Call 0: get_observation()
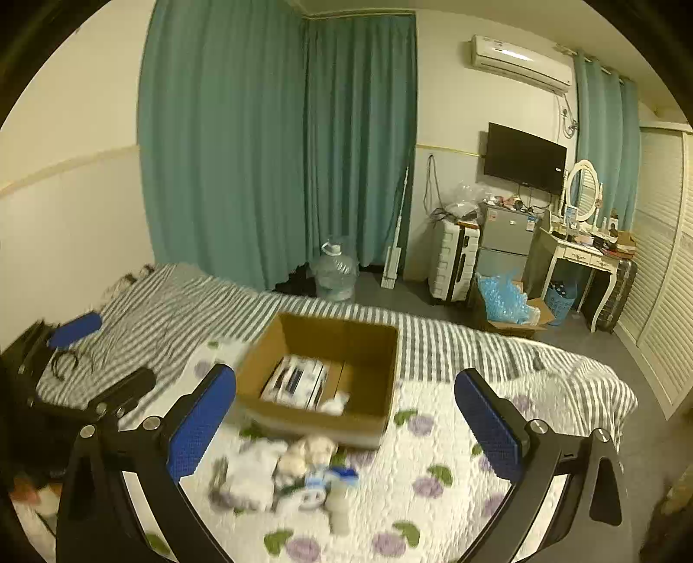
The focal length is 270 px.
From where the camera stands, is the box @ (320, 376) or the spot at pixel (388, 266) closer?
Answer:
the box @ (320, 376)
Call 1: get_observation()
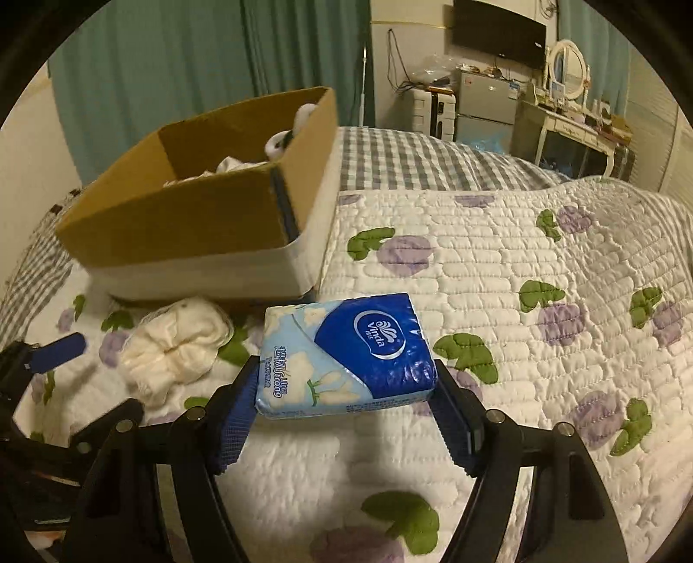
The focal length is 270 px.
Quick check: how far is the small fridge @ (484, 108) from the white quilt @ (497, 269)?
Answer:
~162.6 cm
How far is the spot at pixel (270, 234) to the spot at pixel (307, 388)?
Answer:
~7.1 cm
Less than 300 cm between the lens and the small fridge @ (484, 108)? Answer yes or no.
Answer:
yes
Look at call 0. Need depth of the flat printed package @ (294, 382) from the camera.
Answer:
~40.1 cm
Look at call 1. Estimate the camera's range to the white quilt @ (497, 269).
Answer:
~19.5 cm
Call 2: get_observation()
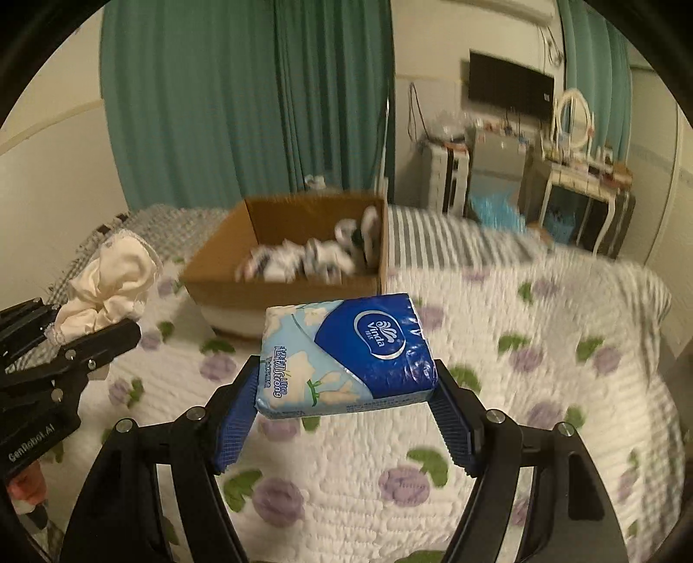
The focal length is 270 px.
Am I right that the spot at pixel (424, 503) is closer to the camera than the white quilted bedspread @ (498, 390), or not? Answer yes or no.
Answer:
yes
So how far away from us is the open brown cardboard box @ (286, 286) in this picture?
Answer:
~23.6 cm
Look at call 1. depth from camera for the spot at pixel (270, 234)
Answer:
~12.1 cm
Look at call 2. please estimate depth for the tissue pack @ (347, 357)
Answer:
~10.2 cm
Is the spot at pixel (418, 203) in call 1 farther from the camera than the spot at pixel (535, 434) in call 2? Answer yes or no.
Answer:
yes
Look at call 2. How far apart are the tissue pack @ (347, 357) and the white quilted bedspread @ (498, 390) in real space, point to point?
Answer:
~24.4 cm
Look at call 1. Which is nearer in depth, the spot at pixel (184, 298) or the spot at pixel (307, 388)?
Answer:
the spot at pixel (307, 388)
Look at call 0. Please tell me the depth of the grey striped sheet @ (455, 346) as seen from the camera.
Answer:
~54.2 cm
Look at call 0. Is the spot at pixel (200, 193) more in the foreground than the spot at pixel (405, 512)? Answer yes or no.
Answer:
no
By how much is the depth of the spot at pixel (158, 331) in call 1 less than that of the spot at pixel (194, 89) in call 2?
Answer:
75.7 cm
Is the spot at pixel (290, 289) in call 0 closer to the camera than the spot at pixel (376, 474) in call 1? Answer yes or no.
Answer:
no
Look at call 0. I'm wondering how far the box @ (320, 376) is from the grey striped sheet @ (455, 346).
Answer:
~30.6 cm
